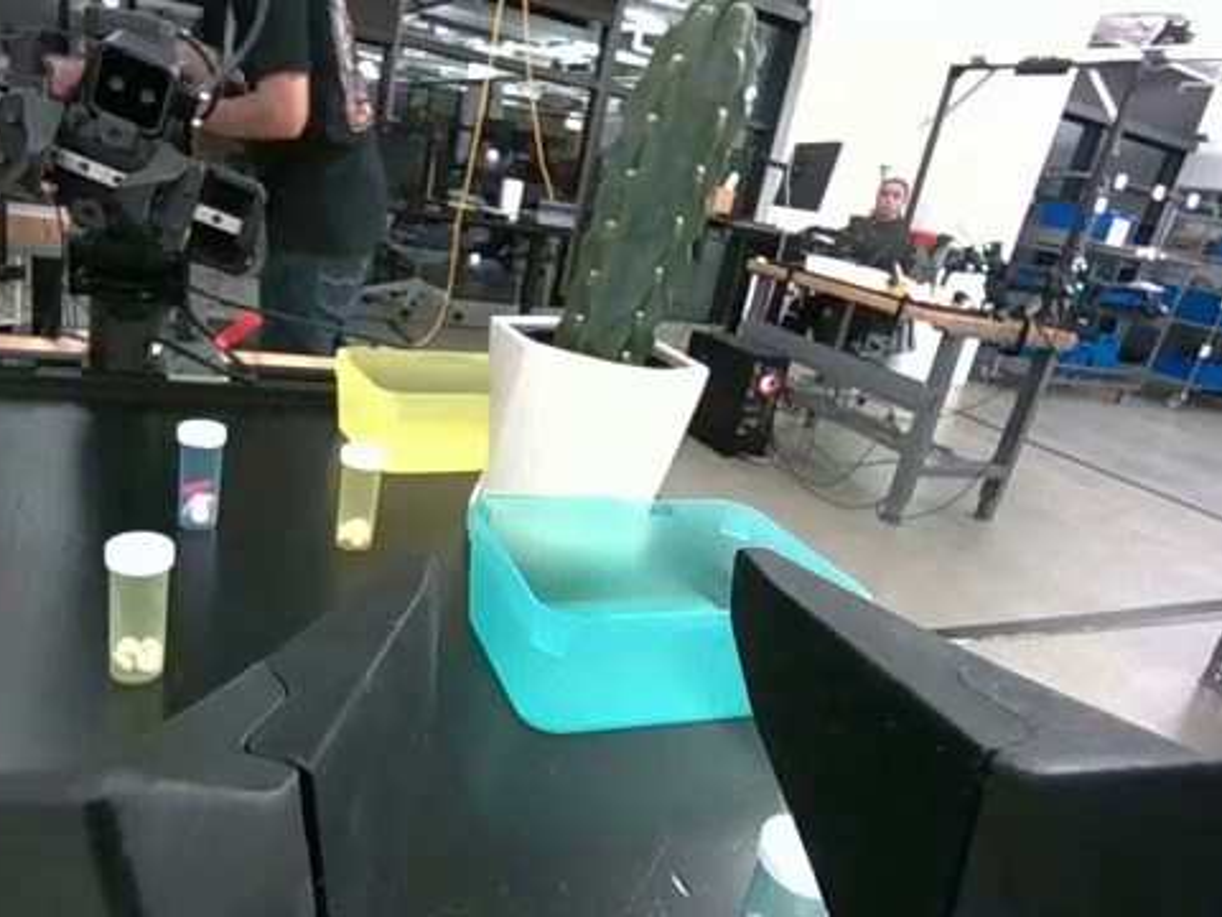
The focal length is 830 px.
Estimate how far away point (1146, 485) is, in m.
4.117
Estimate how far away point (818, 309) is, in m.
3.728
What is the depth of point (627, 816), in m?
0.330
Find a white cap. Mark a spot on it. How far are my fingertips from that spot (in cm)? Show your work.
Where the fingertips would meet: at (604, 594), depth ≈ 10.9 cm
White cap: at (141, 548), depth ≈ 34.0 cm
Forward = object depth - fingertip depth = 34.0 - 10.9 = 23.1 cm
Right of the fingertips ≈ -16.8 cm
Down from the fingertips ≈ 2.1 cm
Straight-line distance = sqrt(forward^2 + right^2 + down^2) = sqrt(23.1^2 + (-16.8)^2 + 2.1^2) = 28.6 cm
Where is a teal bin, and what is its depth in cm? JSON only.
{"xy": [599, 587], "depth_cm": 48.3}
